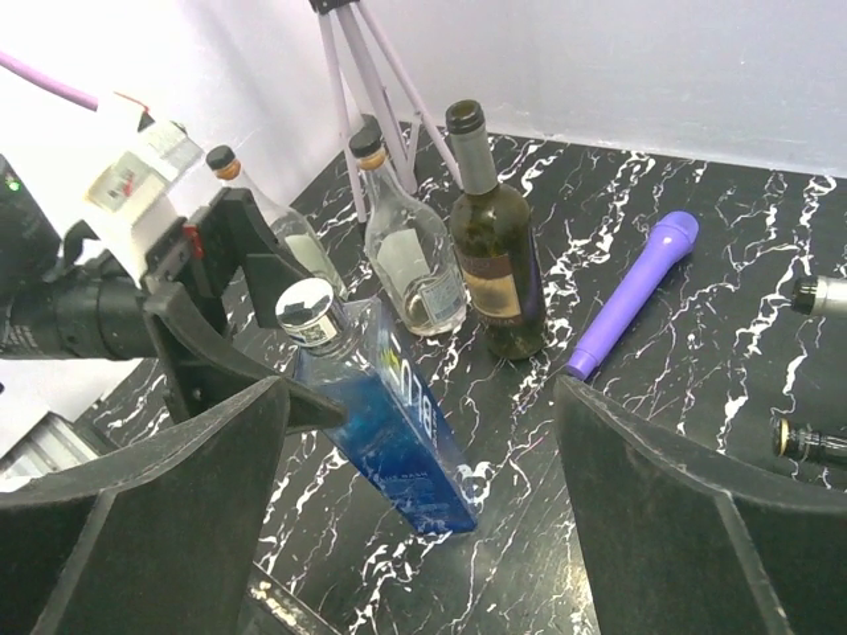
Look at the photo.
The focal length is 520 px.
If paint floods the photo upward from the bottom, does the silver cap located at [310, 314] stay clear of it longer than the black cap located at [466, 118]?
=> No
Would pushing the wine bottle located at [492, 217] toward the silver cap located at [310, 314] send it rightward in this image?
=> No
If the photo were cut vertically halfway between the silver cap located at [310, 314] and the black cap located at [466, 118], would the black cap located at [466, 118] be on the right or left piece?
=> Right
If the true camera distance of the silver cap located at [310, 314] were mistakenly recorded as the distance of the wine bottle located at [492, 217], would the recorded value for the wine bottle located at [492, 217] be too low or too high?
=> Too low
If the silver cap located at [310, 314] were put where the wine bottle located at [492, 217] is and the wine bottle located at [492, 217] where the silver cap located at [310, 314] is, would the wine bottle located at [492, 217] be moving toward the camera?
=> Yes
